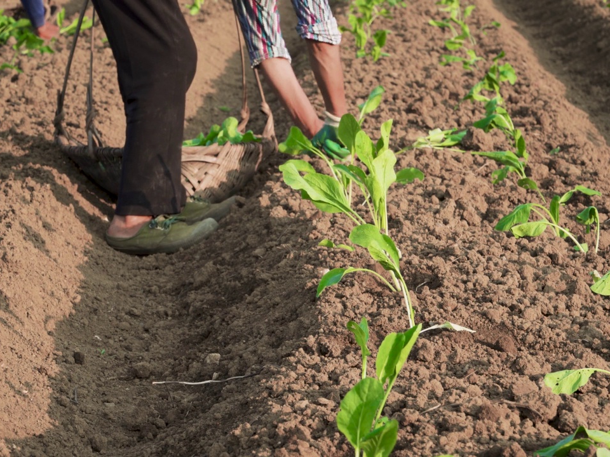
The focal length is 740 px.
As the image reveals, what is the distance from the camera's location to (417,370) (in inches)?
73.5

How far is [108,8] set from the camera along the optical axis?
2.40 meters

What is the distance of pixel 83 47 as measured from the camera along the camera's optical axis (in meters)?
4.90

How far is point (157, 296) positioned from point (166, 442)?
3.08 feet

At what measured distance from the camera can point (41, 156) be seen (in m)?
3.35

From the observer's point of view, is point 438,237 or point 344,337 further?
point 438,237

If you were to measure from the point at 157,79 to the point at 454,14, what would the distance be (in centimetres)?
306

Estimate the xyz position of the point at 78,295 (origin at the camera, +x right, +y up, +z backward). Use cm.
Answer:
(-80, -24, -261)

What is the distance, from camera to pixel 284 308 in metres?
2.28

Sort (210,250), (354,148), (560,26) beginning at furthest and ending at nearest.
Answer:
(560,26) → (210,250) → (354,148)

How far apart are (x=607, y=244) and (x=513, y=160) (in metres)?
0.48

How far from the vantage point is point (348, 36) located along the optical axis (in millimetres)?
5086

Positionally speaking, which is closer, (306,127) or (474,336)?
(474,336)

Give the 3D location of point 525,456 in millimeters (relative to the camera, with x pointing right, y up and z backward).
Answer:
(443, -458, -1482)

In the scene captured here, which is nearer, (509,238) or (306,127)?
(509,238)

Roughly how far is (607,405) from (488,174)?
1.50 m

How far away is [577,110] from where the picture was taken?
396 centimetres

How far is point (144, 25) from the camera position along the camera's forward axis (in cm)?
245

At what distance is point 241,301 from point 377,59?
233 centimetres

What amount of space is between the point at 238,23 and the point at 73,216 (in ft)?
3.47

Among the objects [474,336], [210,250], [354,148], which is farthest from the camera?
[210,250]

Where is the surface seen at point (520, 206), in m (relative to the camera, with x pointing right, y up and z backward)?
(0.67, 0.07, -2.30)

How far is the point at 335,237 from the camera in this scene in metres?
2.56
